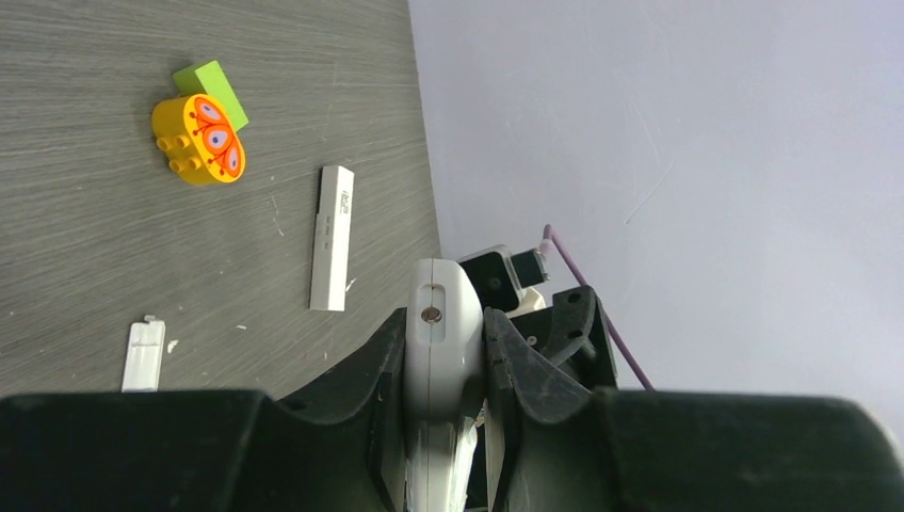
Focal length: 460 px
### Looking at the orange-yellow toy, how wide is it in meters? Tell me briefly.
About 0.05 m.

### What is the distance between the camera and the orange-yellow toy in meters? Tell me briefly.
0.31 m.

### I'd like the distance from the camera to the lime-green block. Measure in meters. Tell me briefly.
0.33 m.

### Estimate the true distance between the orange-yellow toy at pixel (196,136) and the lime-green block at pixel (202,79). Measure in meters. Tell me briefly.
Looks like 0.05 m.

